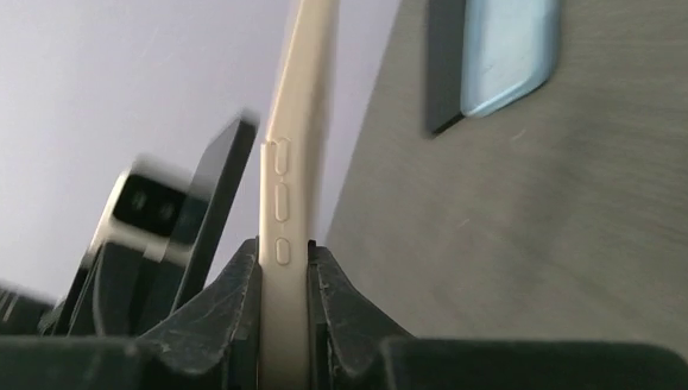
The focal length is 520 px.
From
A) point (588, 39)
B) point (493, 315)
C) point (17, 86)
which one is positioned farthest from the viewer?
point (17, 86)

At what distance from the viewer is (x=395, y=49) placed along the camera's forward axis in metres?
0.563

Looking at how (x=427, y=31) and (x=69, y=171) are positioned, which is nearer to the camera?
(x=427, y=31)

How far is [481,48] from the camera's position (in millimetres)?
392

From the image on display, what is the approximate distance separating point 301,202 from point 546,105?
236mm

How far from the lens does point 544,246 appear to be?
0.975 ft

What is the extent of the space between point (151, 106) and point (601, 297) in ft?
1.773

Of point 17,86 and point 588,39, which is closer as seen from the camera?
point 588,39

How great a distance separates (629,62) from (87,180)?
1.943ft

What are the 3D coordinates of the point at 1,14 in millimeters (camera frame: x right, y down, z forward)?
(-388, -205, 545)

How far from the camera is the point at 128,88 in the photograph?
0.608 metres

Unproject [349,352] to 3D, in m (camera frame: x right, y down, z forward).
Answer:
(0.001, 0.022, 0.072)

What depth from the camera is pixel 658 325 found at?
22.6cm

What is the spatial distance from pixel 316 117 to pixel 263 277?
0.058 metres

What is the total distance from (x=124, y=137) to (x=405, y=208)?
37.7cm

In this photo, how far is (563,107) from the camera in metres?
0.306

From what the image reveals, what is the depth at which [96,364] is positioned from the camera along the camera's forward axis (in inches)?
1.24

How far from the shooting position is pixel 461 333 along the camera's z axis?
35.1 cm

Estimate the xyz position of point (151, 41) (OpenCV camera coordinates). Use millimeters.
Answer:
(-233, -186, 600)

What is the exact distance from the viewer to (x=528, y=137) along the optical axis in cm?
33.0

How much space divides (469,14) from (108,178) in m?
0.474

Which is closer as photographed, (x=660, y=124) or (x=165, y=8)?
(x=660, y=124)

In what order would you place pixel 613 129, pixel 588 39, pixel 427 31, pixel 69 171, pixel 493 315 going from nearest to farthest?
pixel 613 129
pixel 588 39
pixel 493 315
pixel 427 31
pixel 69 171
